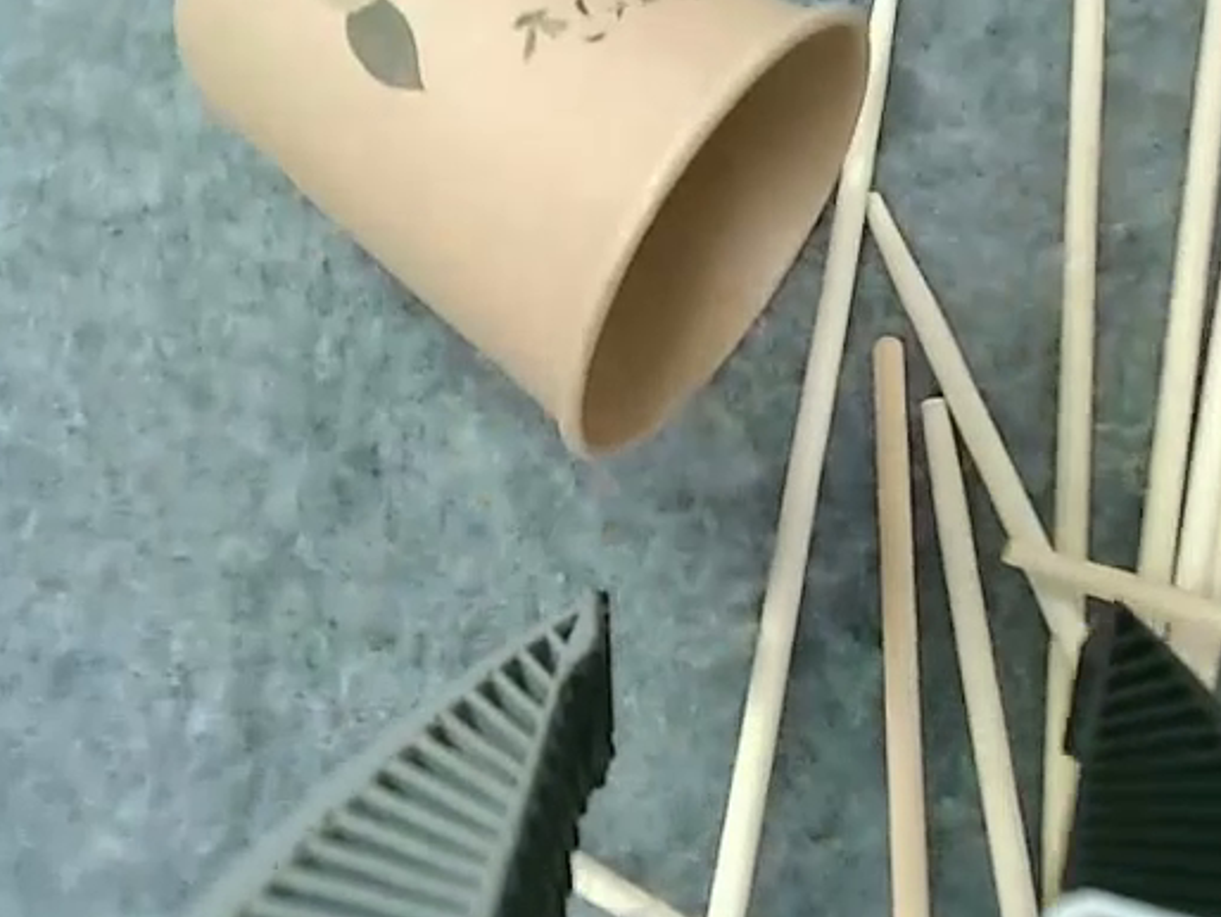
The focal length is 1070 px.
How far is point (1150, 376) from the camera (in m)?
0.189
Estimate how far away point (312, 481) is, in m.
0.182
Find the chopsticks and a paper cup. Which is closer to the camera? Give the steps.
Chopsticks: at (796, 573), depth ~ 17.7 cm
Paper cup: at (523, 141), depth ~ 12.3 cm
Compare the depths: 12.3 < 17.7
Answer: paper cup
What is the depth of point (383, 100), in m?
0.132
